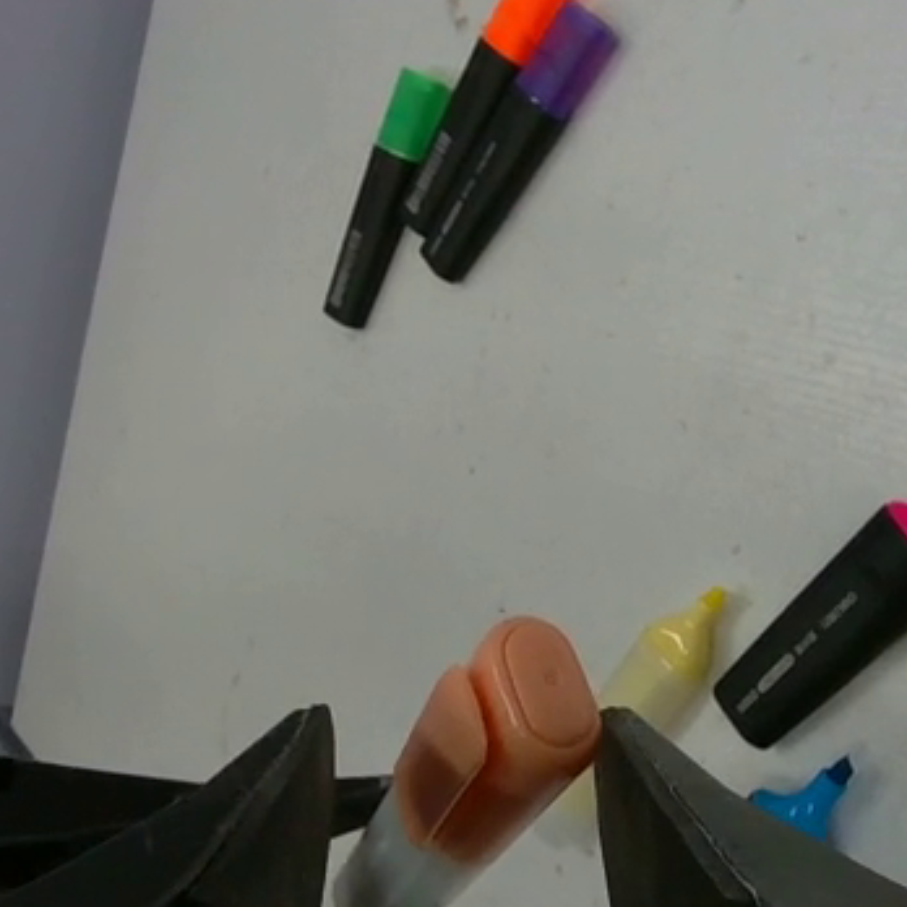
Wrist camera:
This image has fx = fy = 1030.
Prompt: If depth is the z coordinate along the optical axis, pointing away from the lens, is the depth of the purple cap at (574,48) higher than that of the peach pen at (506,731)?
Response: yes

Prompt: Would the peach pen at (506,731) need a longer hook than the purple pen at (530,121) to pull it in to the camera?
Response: no

